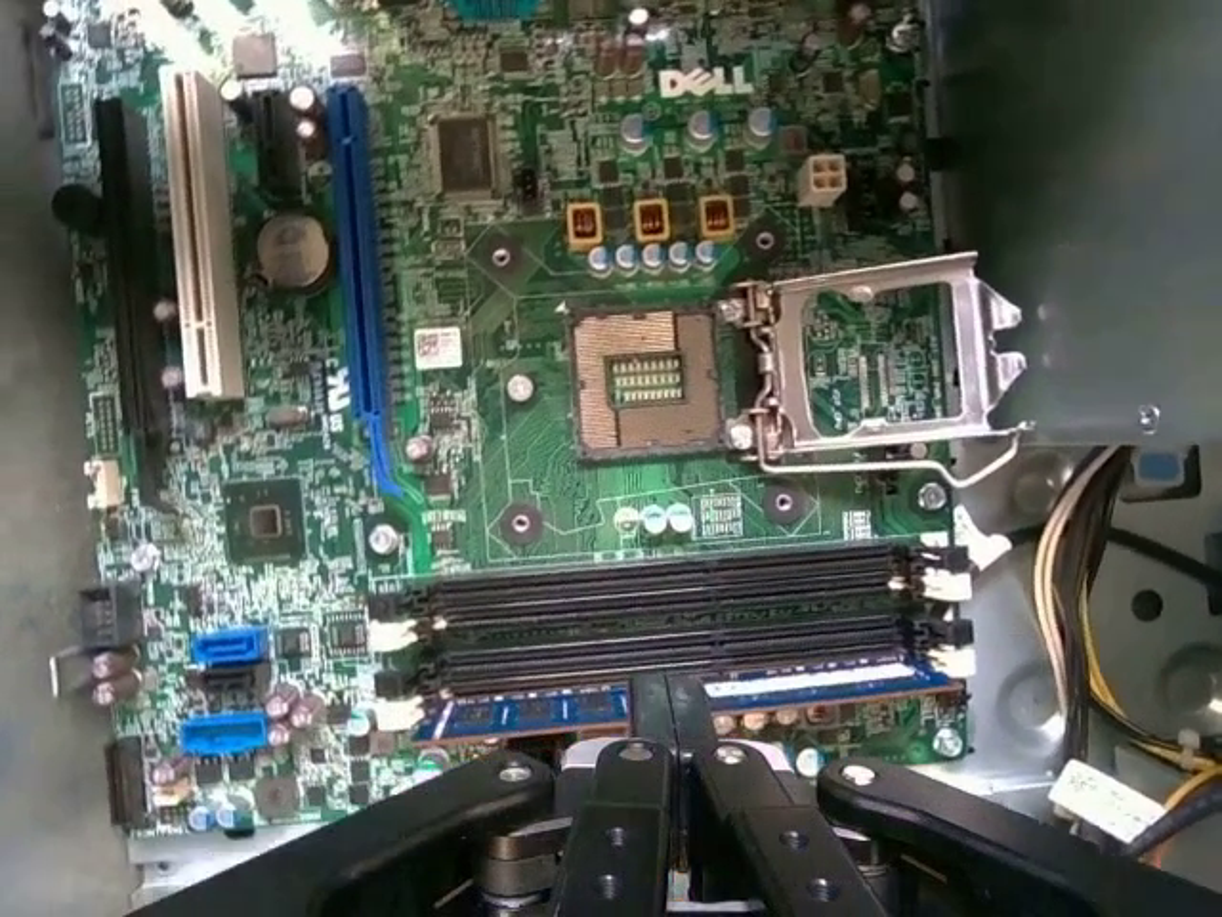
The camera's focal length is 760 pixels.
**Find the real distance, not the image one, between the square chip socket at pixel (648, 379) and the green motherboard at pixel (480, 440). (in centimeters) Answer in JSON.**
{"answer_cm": 5.1}

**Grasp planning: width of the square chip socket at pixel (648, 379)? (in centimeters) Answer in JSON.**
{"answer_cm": 4.0}

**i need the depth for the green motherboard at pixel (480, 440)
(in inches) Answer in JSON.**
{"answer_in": 8.4}

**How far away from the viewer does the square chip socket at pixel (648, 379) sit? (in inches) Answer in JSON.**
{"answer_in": 8.4}

